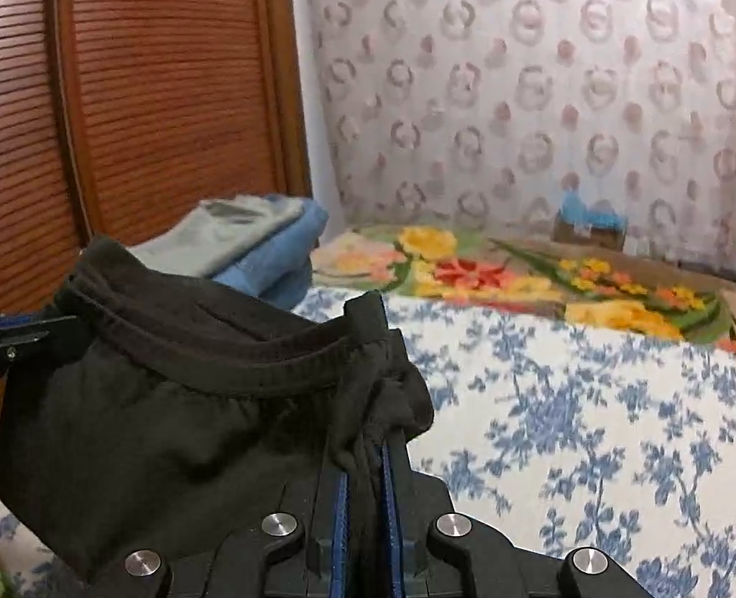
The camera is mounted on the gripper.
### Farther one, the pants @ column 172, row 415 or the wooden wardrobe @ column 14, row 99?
wooden wardrobe

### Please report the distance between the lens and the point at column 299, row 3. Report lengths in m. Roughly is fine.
1.99

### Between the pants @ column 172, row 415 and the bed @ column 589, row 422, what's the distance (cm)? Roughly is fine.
30

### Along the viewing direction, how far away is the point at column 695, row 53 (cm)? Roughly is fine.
131

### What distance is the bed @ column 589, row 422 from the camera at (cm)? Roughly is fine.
31

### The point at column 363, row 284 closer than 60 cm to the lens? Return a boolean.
False

